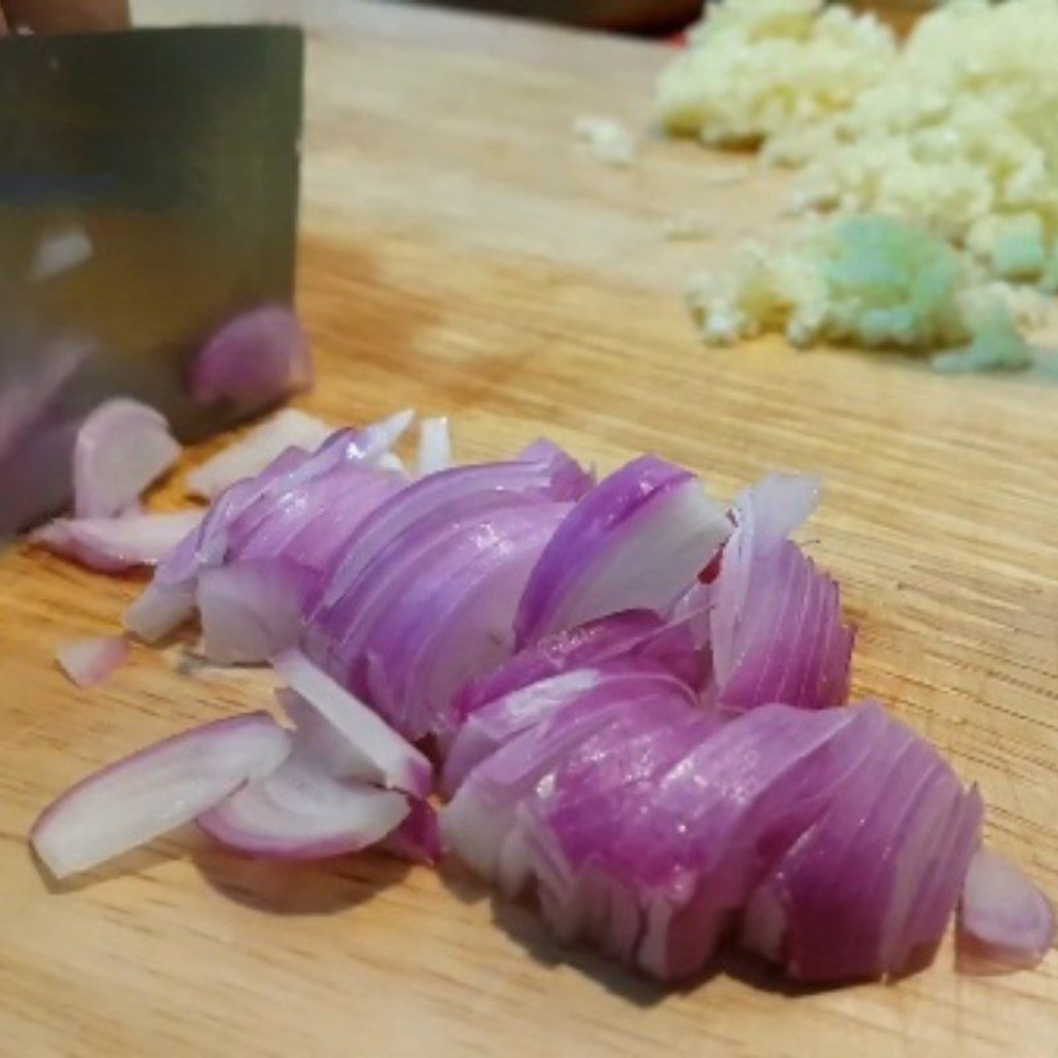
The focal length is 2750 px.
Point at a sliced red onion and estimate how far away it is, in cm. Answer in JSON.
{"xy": [691, 817], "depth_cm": 26.0}
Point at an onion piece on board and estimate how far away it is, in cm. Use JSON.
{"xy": [156, 790], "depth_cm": 28.0}
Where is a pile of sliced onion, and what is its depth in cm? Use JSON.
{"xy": [557, 706], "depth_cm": 27.5}
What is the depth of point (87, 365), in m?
0.338
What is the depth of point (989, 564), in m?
0.328
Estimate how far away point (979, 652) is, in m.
0.310
